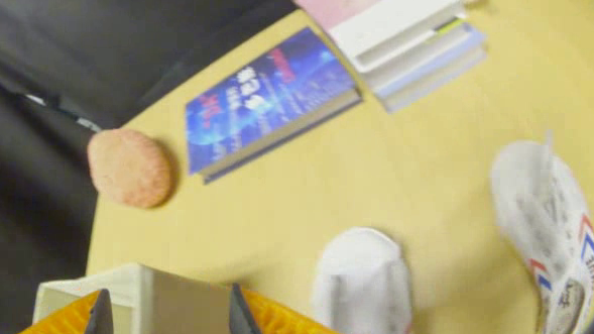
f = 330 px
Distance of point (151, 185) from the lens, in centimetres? Approximately 47.4 centimetres.
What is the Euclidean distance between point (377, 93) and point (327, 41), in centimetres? roughly 17.3 centimetres
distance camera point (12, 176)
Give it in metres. Maybe 0.517 metres.
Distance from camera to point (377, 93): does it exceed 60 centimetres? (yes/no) No
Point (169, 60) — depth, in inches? Looks like 26.7 inches.
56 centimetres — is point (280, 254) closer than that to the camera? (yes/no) Yes
